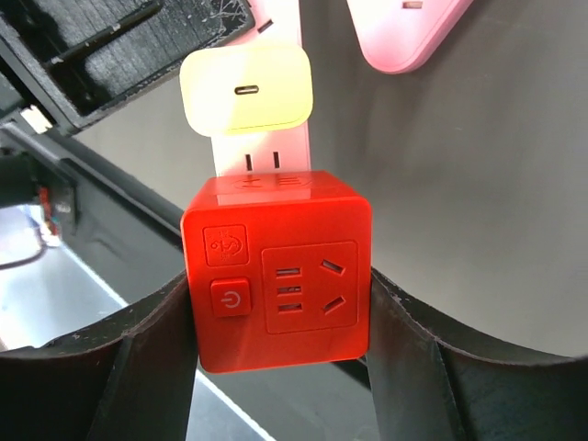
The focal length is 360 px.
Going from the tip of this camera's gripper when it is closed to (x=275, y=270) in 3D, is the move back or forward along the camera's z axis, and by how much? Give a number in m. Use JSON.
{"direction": "back", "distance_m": 0.041}

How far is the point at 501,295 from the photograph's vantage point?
0.179 metres

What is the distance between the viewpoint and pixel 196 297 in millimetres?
109

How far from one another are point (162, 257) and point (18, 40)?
0.804 feet

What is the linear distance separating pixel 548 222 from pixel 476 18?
9.5 cm

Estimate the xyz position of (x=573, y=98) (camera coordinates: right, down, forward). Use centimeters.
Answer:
(11.2, -5.0, 14.3)

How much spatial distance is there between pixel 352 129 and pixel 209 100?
0.312 ft

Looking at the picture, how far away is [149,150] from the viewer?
1.037ft

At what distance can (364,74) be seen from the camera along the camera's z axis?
0.189 meters

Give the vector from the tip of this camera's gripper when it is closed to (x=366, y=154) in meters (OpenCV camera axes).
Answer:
(0.044, -0.059, 0.052)

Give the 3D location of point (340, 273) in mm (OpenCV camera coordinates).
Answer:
(14, 15, 111)

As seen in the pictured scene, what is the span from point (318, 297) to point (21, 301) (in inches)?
30.20

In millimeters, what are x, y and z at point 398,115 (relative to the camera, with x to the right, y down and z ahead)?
(54, -56, 185)

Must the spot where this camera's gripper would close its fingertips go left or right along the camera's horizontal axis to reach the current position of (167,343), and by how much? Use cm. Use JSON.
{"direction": "left", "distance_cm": 2.9}

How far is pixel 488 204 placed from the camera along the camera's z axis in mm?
171

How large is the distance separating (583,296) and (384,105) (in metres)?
0.128

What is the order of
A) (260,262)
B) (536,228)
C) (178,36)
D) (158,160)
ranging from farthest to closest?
(158,160), (536,228), (178,36), (260,262)

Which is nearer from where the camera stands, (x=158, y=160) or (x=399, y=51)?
(x=399, y=51)

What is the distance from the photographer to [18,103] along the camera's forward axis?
13.4 cm

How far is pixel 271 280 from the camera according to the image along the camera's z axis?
0.108 m

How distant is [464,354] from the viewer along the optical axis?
0.204ft

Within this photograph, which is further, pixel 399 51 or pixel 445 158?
pixel 445 158

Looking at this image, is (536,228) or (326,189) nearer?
(326,189)

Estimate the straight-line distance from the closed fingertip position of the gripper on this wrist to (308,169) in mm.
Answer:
44

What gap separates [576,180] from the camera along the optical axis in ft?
0.489

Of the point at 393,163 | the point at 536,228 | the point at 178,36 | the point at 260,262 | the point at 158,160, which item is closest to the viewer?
the point at 260,262

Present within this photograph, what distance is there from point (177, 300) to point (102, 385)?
0.042m
